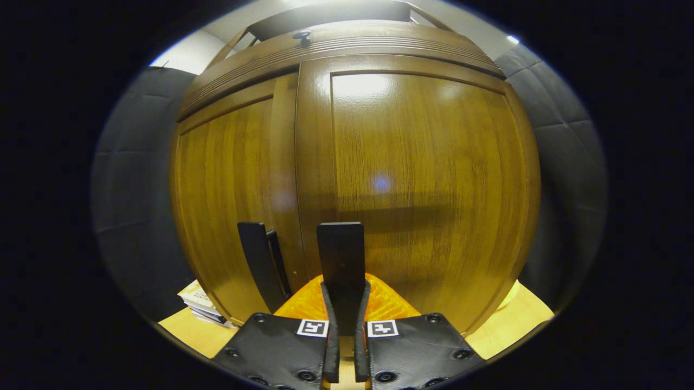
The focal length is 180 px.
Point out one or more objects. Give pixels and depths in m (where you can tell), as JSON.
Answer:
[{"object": "handle", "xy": [340, 254], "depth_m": 0.110}, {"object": "drawer knob", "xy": [302, 36]}]

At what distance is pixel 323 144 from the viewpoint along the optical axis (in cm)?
13.2

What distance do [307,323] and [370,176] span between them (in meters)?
0.121

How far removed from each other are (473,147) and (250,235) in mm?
220

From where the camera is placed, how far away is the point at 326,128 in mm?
130

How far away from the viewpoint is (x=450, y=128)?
122 millimetres

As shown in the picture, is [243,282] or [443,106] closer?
[443,106]

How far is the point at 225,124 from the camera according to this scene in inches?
5.64

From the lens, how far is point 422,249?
142mm

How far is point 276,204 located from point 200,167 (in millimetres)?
130

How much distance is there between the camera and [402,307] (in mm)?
81

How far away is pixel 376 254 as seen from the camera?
0.480 feet

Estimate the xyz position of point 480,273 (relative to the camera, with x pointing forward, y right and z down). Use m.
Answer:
(0.140, 0.152, 0.096)

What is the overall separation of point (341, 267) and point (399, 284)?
0.082 meters

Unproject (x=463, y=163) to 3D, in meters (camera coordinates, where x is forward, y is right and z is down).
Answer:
(0.126, 0.102, -0.036)

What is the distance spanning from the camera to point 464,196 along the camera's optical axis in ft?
0.428
